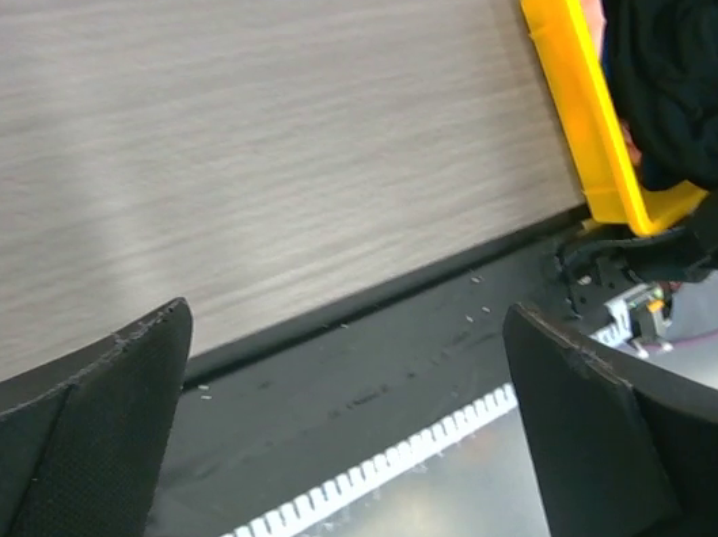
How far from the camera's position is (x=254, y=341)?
368 millimetres

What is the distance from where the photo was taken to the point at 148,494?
12.0cm

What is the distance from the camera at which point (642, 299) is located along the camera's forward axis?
1.769 ft

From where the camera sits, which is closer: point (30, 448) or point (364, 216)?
point (30, 448)

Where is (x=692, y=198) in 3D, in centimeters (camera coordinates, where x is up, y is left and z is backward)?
(6.7, -32.3, -50.5)

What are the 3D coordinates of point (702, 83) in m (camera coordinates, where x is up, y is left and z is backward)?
(0.158, -0.292, -0.441)

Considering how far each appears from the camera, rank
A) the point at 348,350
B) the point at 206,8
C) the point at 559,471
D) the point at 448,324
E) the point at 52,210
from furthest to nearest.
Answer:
the point at 448,324, the point at 348,350, the point at 206,8, the point at 52,210, the point at 559,471

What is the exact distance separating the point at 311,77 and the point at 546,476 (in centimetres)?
32.6

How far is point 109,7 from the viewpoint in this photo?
321 mm

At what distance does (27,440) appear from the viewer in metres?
0.075

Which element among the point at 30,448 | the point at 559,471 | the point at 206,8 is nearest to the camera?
the point at 30,448

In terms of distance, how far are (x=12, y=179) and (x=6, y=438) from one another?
0.287 meters

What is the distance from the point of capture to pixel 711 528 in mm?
67

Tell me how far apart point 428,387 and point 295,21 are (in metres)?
0.294

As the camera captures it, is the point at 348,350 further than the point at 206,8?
Yes

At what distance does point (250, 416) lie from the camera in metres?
0.366

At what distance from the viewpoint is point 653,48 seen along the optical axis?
17.10 inches

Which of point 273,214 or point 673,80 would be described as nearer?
point 273,214

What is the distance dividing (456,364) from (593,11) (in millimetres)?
317

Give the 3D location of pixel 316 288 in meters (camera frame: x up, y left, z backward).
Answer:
(-0.014, 0.030, -0.386)

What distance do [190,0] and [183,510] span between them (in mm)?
332

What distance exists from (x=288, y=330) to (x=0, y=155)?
0.668ft

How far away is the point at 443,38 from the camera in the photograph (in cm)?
42.6
